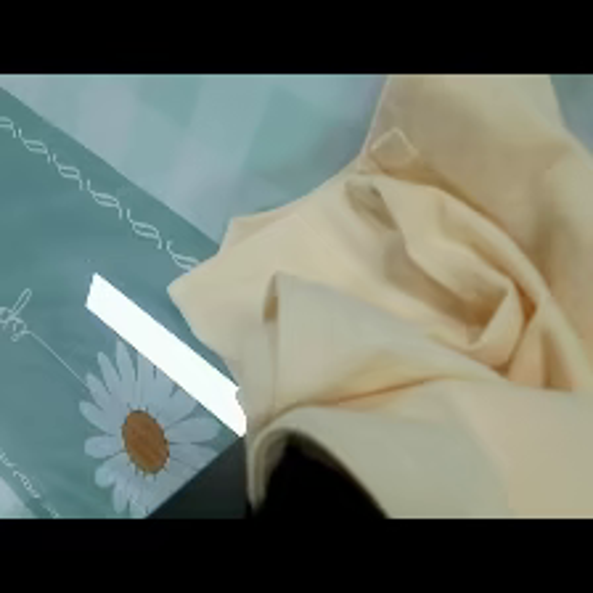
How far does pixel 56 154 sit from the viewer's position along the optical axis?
38.4 cm

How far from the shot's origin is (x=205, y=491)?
0.14 m

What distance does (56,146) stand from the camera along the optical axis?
382 mm
